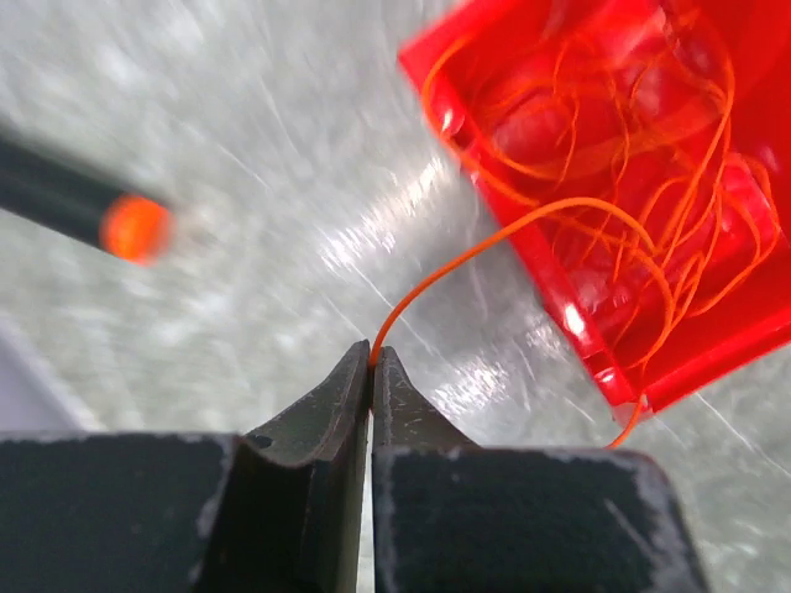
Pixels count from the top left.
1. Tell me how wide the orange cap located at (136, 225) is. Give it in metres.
0.033
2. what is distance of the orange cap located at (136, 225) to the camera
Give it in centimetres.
23.2
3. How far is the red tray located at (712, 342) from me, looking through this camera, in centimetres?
19.7
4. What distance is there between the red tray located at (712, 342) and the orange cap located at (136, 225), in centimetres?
26.3
